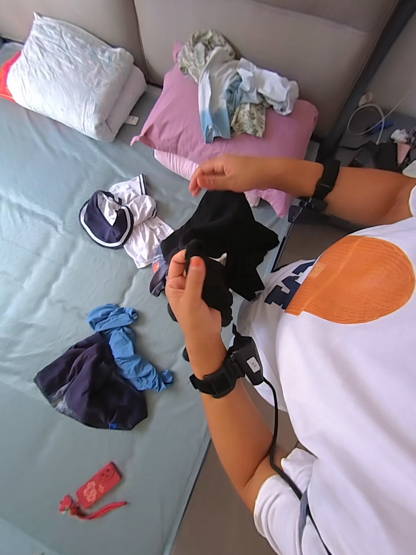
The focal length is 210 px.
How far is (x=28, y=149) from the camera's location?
3.576 feet

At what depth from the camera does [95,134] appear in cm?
101.6

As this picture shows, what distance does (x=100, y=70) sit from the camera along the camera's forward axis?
0.959m

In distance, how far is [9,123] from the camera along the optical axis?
110.9 cm

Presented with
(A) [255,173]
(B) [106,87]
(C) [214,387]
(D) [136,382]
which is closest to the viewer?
(C) [214,387]

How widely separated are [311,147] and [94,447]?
1669 mm

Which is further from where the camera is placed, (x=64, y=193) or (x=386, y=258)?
(x=64, y=193)

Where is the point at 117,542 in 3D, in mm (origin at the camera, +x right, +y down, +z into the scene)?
(-329, 962, 770)

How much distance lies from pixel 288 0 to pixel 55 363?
160.2cm

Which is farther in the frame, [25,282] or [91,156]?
[91,156]

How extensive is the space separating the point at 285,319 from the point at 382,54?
1.249m

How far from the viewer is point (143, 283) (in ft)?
3.237

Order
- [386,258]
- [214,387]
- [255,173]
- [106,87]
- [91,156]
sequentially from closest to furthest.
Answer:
[386,258] < [214,387] < [255,173] < [106,87] < [91,156]

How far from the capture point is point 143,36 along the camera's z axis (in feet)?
3.262

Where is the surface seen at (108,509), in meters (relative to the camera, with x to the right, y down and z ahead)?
(-0.379, 0.882, 0.807)

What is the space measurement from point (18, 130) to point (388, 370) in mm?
1687

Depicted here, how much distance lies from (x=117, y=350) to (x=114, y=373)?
0.287ft

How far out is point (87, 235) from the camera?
102.1 centimetres

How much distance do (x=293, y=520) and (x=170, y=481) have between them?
2.983ft

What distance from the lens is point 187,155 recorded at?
0.912m

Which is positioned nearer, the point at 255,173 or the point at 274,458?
the point at 274,458

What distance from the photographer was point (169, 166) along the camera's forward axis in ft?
3.324

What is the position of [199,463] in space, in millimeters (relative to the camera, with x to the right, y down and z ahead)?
(-38, 800, 912)
